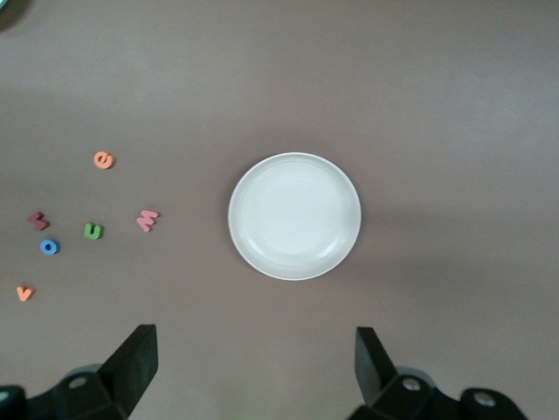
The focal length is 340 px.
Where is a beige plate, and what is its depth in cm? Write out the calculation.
Location: (294, 216)
Edges: (231, 195), (357, 237)
Span in the image = √((357 − 231)² + (237 − 195)²) = 133 px
Actual span ≈ 20.0 cm
Distance = focal length × actual span ÷ span in the image = 340 × 20.0 ÷ 133 = 51.1 cm
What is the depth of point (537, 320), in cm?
57.0
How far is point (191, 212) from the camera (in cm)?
53.2
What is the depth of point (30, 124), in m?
0.503
